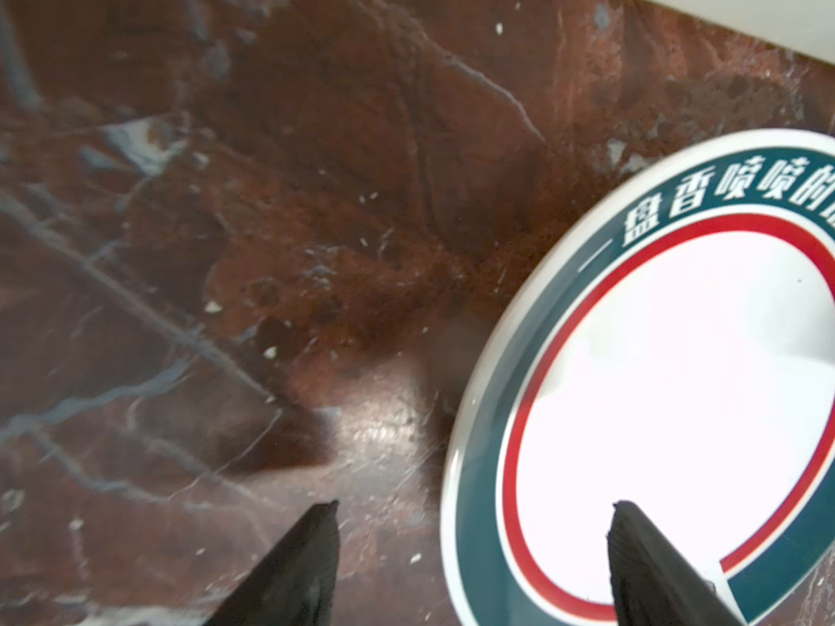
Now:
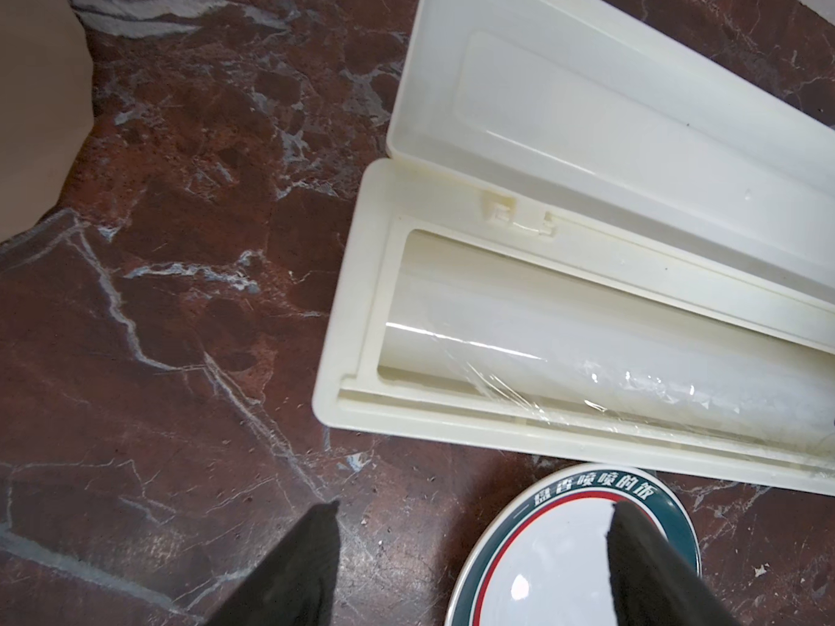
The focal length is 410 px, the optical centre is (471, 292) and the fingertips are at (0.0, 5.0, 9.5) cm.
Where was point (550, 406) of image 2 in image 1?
out of view
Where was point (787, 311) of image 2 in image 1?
out of view
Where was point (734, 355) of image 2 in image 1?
out of view
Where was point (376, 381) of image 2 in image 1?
out of view
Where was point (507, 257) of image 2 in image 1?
out of view
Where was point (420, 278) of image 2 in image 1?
out of view
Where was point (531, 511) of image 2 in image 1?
[613, 261]
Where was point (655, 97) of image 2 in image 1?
out of view
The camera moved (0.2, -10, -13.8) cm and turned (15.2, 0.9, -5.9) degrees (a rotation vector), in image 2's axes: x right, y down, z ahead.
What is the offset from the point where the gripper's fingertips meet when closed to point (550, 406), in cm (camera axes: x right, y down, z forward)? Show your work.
Same point in image 1: out of view, so can't triangulate
Estimated depth: about 17.6 cm
Right of the camera: about 3.4 cm
Down from the camera: about 4.6 cm
From the fingertips = (right, down, depth) - fingertips = (3.4, 4.6, 17.6) - (0.0, 5.0, 9.5) = (3.4, -0.4, 8.1) cm
Would closing now pinch that exact spot? no
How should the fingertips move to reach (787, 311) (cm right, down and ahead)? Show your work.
Same point in image 1: out of view, so can't triangulate
Estimated depth: about 20.8 cm
Right of the camera = (x - centre x) * depth / focal length = (787 - 471) * 20.8 / 410 = 16.0 cm
Down from the camera = (y - centre y) * depth / focal length = (311 - 292) * 20.8 / 410 = 1.0 cm
From the fingertips = (right, down, depth) - fingertips = (16.0, 1.0, 20.8) - (0.0, 5.0, 9.5) = (16.0, -4.0, 11.3) cm
Would closing now pinch that exact spot? no
